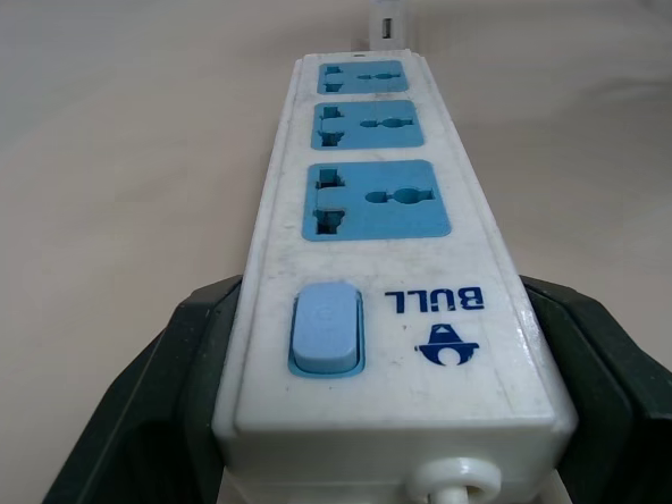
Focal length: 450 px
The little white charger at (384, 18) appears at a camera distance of 24.8 cm.
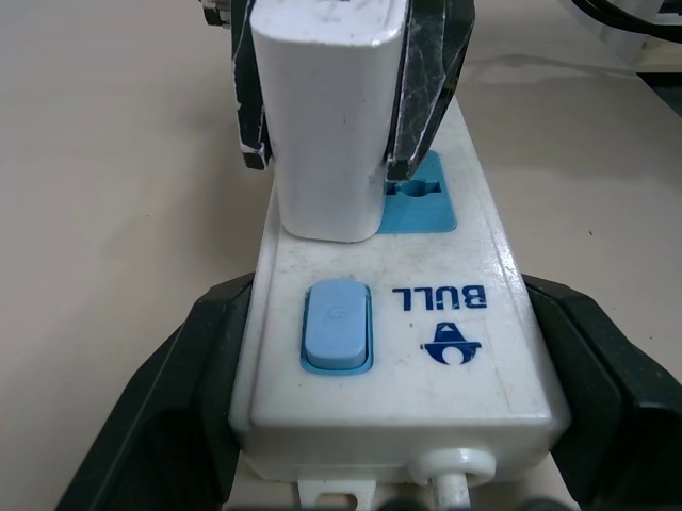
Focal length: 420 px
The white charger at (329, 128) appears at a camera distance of 7.3 cm.
